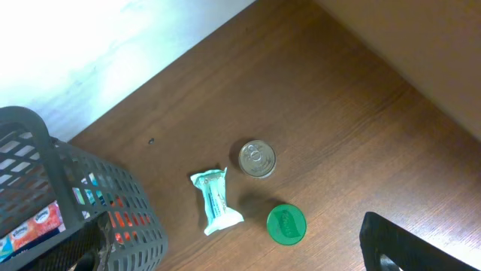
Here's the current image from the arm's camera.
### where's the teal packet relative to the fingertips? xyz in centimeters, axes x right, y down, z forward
(-2.6, 11.9, 36.1)

